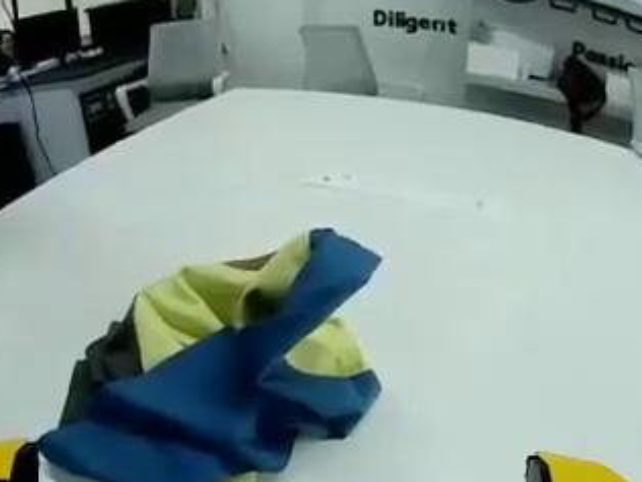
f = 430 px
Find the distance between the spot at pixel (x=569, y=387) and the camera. 12.0 inches.
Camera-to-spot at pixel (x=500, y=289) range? 16.5 inches.
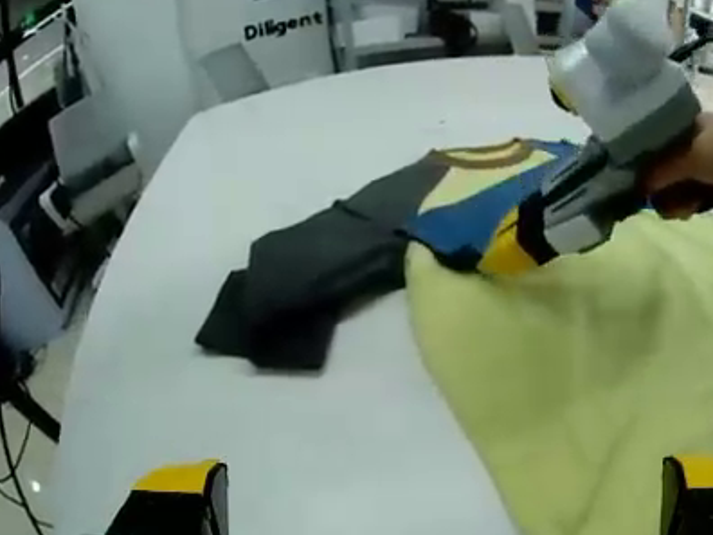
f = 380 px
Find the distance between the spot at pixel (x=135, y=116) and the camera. 77.6 inches.
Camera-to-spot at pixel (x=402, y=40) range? 74.6 inches.
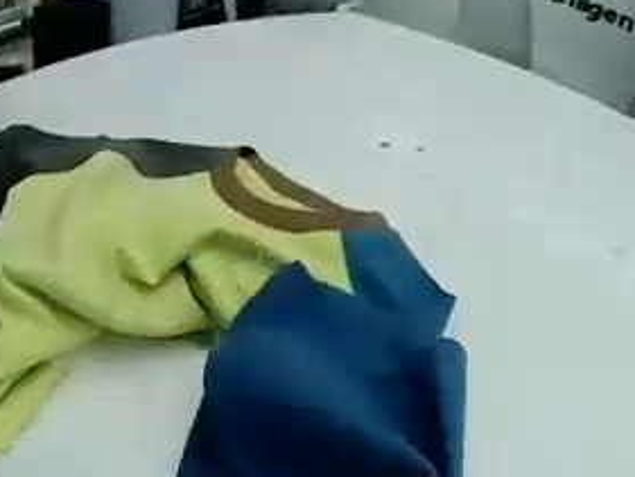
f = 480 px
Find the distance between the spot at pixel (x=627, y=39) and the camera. 75.5 inches.
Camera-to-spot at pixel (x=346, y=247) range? 11.4 inches.
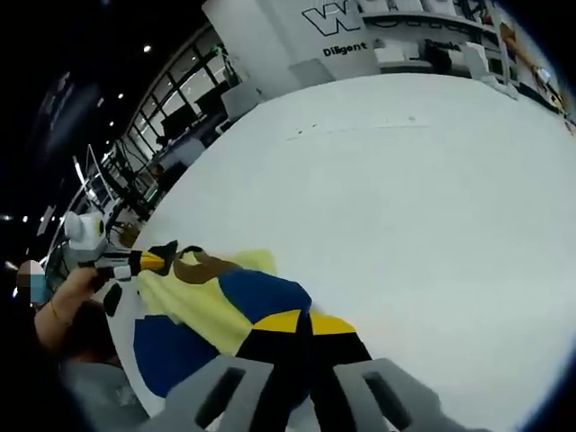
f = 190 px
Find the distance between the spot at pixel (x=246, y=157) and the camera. 15.8 inches.
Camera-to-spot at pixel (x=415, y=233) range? 5.7 inches.
